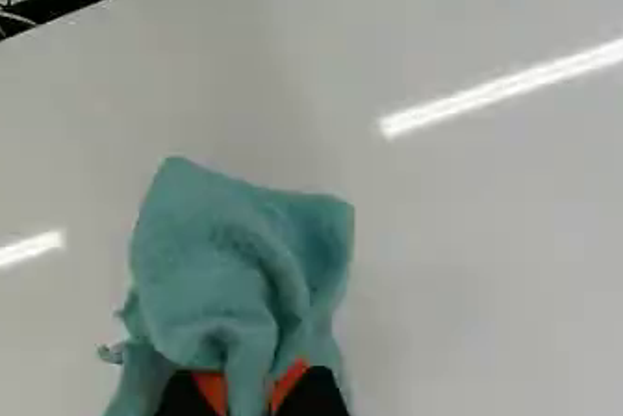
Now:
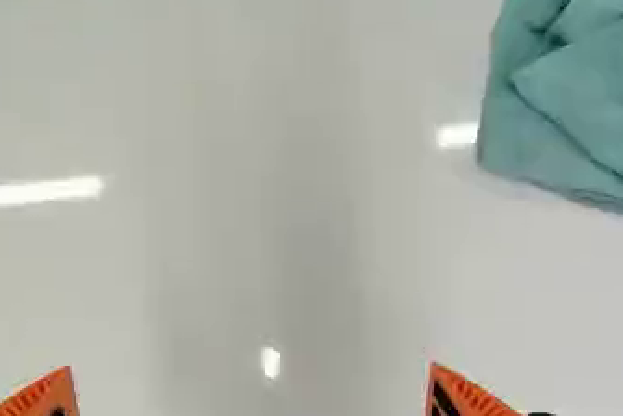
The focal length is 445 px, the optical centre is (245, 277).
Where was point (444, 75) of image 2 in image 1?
[252, 141]
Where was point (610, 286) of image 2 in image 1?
[436, 317]
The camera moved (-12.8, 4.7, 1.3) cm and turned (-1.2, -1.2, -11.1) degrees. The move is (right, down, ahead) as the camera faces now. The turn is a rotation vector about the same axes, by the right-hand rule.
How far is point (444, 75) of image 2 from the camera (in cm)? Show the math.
Match in image 1: (252, 141)
Lens distortion: small
Without the rotation = (252, 141) rotated by (1.2, 1.2, 11.1) degrees = (289, 135)
Shift in x = 289 - 444 = -155 px
Pixels from centre = 289 - 245 = 44 px
Depth = (focal length × move right - pixels from centre × move ahead) / shift = (445 × (-12.8) - 44 × 1.3) / (-155) = (-5696 - 57.2) / (-155) = -5753.2 / (-155) = 37.1 cm
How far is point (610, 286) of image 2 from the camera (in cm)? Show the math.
Match in image 1: (436, 317)
Lens distortion: small
Without the rotation = (436, 317) rotated by (1.2, 1.2, 11.1) degrees = (436, 345)
Shift in x = 436 - 610 = -174 px
Pixels from centre = 436 - 245 = 191 px
Depth = (focal length × move right - pixels from centre × move ahead) / shift = (445 × (-12.8) - 191 × 1.3) / (-174) = (-5696 - 248.3) / (-174) = -5944.3 / (-174) = 34.2 cm
